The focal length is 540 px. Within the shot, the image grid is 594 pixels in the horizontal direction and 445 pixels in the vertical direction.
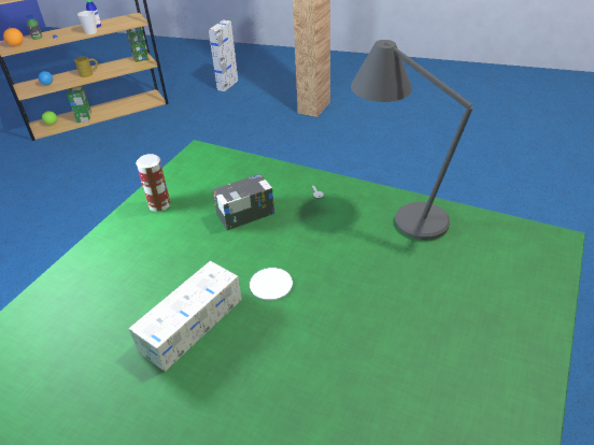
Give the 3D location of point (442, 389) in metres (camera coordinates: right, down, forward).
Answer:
(0.243, 0.279, 0.897)

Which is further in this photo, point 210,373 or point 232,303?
point 232,303

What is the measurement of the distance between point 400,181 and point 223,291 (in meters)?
1.505

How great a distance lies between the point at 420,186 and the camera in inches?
91.18

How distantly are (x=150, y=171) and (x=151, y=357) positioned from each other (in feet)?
1.453

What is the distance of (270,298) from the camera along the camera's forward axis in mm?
1060

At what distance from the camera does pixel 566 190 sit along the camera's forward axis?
2.253 m

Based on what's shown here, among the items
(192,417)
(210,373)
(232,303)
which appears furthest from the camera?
(232,303)

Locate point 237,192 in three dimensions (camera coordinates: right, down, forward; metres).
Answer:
(-0.133, -0.066, 1.206)

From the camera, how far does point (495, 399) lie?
0.879 metres

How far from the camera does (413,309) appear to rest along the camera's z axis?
40.56 inches

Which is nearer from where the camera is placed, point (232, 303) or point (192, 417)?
point (192, 417)

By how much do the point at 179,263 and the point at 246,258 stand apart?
0.474ft

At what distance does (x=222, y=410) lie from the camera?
0.885 meters

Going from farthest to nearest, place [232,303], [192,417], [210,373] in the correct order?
[232,303]
[210,373]
[192,417]

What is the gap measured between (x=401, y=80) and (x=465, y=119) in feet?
0.474

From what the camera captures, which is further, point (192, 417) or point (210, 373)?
point (210, 373)

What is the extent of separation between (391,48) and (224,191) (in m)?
0.469

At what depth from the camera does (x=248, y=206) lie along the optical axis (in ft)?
3.982

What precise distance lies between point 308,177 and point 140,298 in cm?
52.0

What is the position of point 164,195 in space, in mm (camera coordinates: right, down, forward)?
(-311, -64, 1264)

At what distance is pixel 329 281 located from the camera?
1095 millimetres

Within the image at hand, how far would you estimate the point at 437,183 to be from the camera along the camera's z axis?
1123 millimetres
